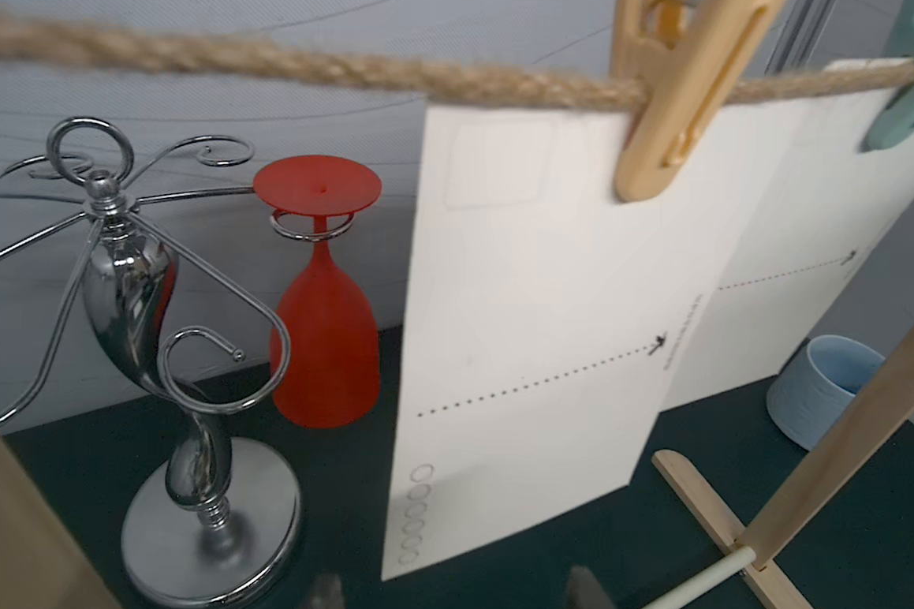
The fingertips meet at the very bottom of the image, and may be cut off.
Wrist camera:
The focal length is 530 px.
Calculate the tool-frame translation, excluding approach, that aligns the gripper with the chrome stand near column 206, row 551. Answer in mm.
The sideways and vertical offset from the gripper's axis to the chrome stand near column 206, row 551 is 201 mm to the left and 270 mm down.
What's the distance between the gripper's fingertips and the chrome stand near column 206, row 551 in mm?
The Euclidean distance from the gripper fingertips to the chrome stand near column 206, row 551 is 412 mm.
